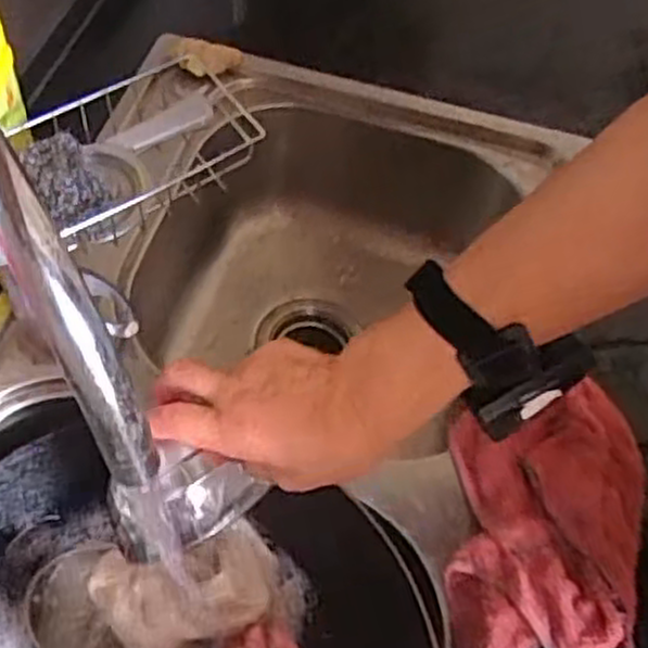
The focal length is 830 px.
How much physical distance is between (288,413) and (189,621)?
18.0 cm

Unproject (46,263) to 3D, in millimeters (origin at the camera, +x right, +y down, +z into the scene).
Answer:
(-109, -24, 314)

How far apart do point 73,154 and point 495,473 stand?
0.356 metres

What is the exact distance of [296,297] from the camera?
33.40 inches

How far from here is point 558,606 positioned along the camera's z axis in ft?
1.780

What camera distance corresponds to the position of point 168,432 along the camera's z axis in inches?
18.44

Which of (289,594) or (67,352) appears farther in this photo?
(289,594)

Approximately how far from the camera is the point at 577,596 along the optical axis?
55.2 cm

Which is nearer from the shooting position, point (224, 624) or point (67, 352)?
point (67, 352)

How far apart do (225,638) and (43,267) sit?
1.093 ft

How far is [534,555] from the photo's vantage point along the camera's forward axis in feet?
1.840

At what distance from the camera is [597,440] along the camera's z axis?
588mm

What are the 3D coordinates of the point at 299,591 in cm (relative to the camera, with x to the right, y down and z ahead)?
(-2.1, 17.9, 59.7)

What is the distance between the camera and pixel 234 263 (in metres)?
0.817

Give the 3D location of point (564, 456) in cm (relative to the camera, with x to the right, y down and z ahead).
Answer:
(14.7, 8.0, 57.7)

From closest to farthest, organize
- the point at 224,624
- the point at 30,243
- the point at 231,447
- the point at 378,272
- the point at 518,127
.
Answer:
the point at 30,243 < the point at 231,447 < the point at 224,624 < the point at 518,127 < the point at 378,272

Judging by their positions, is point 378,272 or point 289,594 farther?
point 378,272

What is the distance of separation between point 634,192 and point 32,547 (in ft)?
1.481

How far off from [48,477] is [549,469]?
338 mm

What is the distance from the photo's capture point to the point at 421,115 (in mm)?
770

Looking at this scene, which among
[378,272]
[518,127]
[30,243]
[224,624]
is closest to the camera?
[30,243]

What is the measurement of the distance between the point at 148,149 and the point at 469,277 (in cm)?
27.4

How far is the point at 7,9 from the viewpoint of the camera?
25.60 inches
